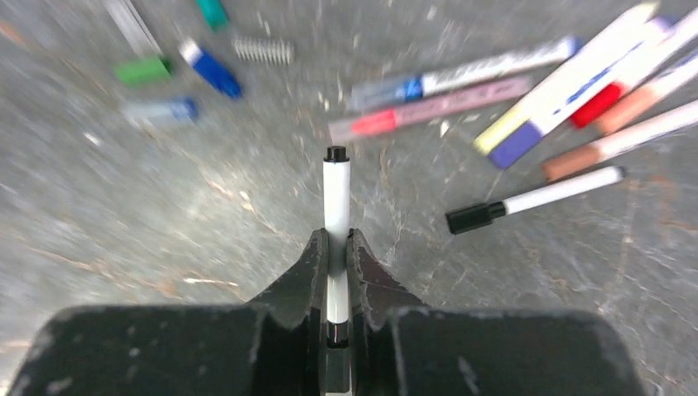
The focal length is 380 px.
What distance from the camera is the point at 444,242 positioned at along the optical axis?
0.750 feet

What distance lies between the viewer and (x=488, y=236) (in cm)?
22.7

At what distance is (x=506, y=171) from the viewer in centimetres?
22.6

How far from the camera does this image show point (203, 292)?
0.235 meters

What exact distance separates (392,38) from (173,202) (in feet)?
0.556

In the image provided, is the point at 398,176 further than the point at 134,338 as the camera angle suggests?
Yes

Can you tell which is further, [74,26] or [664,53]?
[74,26]

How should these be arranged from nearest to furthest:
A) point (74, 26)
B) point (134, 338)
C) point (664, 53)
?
point (134, 338) → point (664, 53) → point (74, 26)

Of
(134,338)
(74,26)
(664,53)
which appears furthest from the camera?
(74,26)

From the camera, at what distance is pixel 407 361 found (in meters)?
0.032

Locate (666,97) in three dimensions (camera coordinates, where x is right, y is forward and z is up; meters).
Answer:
(0.185, 0.221, 0.059)

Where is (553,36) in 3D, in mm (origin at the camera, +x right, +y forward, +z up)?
(122, 224, 96)

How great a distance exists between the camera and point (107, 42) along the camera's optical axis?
0.236 metres

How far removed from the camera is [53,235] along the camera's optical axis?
239 mm

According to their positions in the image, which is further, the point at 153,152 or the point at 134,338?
the point at 153,152

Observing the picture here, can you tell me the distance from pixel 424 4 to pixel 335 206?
0.512ft

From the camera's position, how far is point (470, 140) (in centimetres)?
22.7

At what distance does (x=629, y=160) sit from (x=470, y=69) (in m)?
0.109

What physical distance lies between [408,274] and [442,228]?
0.035 meters

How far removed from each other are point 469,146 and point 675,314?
0.156 m

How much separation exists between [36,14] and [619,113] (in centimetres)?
36.4

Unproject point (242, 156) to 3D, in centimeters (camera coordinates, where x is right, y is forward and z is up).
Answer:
(-6.6, 23.3, 2.6)

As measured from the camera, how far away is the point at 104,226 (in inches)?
9.35
